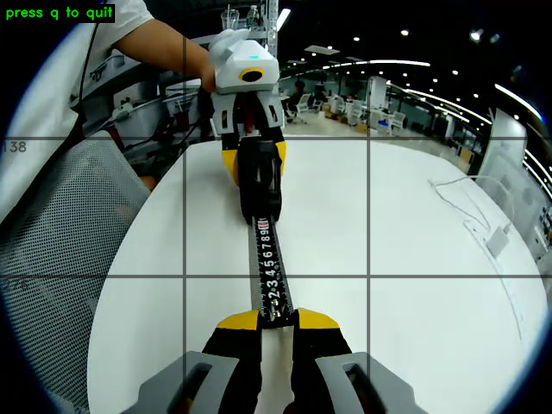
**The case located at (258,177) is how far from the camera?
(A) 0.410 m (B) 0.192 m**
(B) 0.192 m

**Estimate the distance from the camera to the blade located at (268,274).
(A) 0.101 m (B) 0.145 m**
(B) 0.145 m

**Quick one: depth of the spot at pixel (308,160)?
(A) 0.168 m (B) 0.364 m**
(B) 0.364 m

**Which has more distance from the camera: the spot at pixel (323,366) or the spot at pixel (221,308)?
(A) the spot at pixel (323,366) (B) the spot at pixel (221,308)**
(B) the spot at pixel (221,308)

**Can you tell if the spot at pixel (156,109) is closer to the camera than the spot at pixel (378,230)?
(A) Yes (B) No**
(B) No

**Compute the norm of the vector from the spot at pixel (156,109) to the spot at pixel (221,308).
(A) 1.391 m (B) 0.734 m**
(A) 1.391 m

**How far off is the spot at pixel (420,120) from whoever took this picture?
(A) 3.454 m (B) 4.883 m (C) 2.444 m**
(A) 3.454 m

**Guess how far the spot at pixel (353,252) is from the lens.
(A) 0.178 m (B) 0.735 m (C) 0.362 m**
(A) 0.178 m

